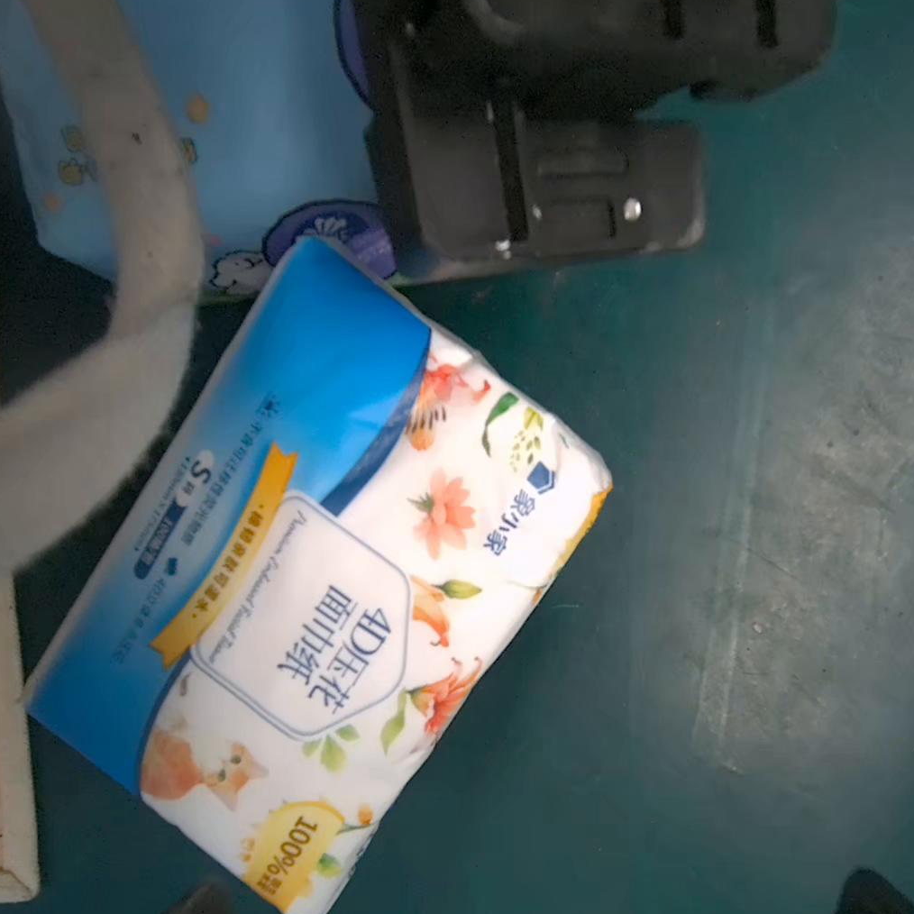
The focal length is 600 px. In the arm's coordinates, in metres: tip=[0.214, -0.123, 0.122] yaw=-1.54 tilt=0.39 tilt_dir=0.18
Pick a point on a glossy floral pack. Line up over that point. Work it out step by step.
Glossy floral pack: pixel (365, 508)
Going straight down, the gripper lands at: (554, 655)
Error right in the picture ≈ -0.037 m
Error up in the picture ≈ 0.051 m
Picture right, in the arm's axes = (cos(yaw), sin(yaw)) = (cos(-1.54), sin(-1.54)) = (0.031, -1.000)
Picture up, in the arm's axes = (-sin(yaw), cos(yaw)) = (1.000, 0.031)
Move = error right × picture right + error up × picture up = -0.037 × (0.031, -1.000) + 0.051 × (1.000, 0.031) = (0.050, 0.039) m
Goal = tip + move = (0.214, -0.123) + (0.050, 0.039) = (0.264, -0.084) m
Length of the move = √(0.050² + 0.039²) = 0.063 m
Already lined up (within 0.02 m)? 0.063 ≥ 0.02, so no
